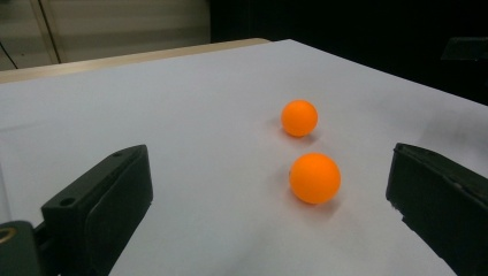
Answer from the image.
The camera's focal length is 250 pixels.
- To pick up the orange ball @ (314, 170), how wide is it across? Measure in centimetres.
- 3.8 cm
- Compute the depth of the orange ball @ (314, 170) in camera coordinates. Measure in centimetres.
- 18.6 cm
